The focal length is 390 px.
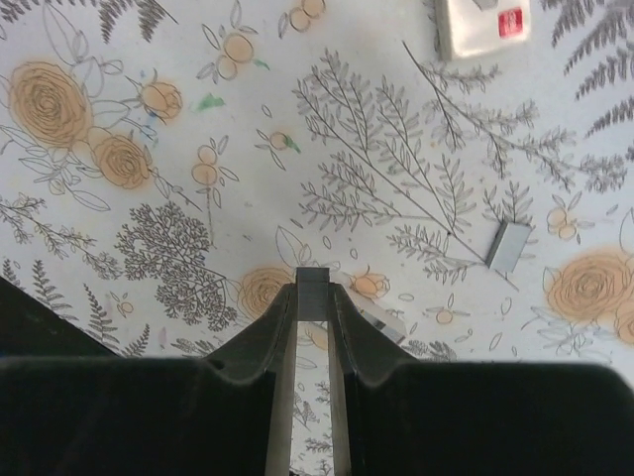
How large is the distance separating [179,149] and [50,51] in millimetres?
70

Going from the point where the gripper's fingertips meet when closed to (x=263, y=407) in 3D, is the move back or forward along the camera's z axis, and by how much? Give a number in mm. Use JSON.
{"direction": "back", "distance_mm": 96}

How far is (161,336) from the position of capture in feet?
0.793

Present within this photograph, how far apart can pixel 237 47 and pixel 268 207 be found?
7.5 centimetres

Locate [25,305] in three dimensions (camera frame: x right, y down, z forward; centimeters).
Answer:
(-18.4, 4.0, 24.2)

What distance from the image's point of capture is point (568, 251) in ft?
0.644

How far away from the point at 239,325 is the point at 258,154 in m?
0.104

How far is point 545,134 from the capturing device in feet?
0.569

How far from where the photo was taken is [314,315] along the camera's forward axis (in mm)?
151

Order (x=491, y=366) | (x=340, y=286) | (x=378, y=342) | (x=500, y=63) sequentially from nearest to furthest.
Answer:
1. (x=491, y=366)
2. (x=378, y=342)
3. (x=340, y=286)
4. (x=500, y=63)

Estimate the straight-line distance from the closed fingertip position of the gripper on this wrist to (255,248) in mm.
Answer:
71

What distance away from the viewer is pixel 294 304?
0.389 feet

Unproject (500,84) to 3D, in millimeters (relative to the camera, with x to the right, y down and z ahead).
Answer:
(79, -68, 167)

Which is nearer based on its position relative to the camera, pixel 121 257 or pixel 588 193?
pixel 588 193

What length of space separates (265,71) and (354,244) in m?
0.093

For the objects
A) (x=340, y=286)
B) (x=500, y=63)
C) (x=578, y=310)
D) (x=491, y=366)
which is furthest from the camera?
(x=578, y=310)

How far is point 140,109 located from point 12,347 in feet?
0.639

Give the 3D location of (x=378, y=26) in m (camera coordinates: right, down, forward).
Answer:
(0.026, -0.090, 0.161)

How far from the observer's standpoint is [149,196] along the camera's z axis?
0.202 m

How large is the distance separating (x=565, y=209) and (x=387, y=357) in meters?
0.157

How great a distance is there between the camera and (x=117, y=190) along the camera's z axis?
0.202 metres

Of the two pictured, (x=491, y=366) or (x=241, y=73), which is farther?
(x=241, y=73)

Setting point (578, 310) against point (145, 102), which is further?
point (578, 310)

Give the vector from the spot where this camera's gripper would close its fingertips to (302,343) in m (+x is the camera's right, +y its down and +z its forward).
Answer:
(-0.008, 0.042, 0.086)

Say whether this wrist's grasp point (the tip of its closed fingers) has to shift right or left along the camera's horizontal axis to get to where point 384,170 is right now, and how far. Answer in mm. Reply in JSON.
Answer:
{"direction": "right", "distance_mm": 34}

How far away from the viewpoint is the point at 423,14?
15.8 centimetres

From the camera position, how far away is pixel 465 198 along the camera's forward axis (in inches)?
7.45
